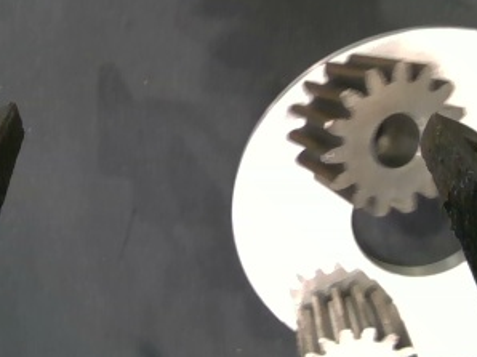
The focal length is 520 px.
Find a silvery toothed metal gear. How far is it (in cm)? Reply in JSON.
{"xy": [376, 100], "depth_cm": 14.4}
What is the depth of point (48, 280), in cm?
22.9
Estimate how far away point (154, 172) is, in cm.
20.5
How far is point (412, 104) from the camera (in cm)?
14.4
